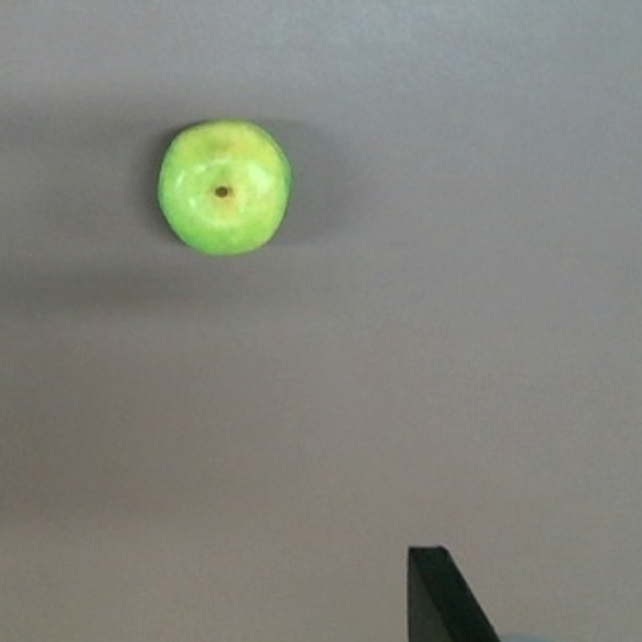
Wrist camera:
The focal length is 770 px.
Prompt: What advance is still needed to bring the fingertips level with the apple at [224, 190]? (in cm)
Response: 28.6

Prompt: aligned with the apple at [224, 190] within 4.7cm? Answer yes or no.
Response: No.

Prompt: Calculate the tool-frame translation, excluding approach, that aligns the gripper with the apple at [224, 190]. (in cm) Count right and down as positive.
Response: (0.9, -7.9)

